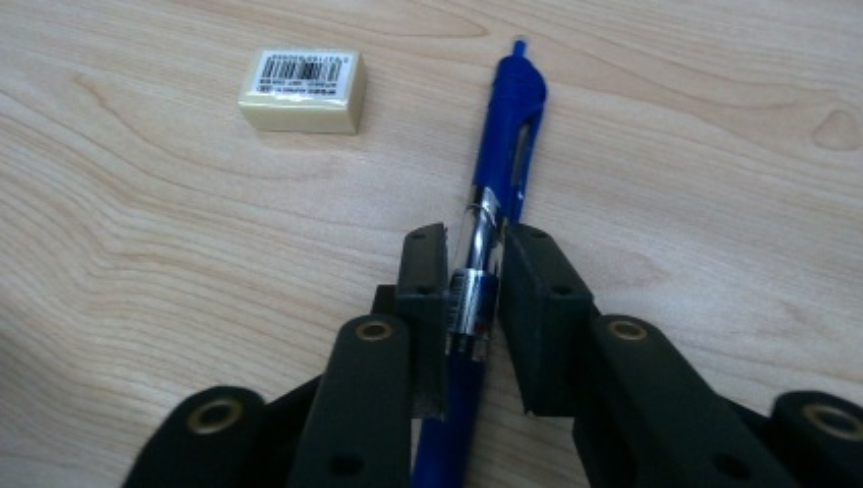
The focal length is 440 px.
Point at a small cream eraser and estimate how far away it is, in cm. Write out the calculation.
Pixel: (302, 90)
Opposite edges: (302, 49), (302, 131)
Size in the image = 131 − 49 = 82 px
Actual size ≈ 2.3 cm
Depth = focal length × actual size / size in the image = 440 × 2.3 / 82 = 12.3 cm
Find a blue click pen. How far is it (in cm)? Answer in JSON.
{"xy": [509, 131], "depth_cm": 10.4}
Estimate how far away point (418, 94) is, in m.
0.14
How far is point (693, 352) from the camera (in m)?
0.10
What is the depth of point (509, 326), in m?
0.09
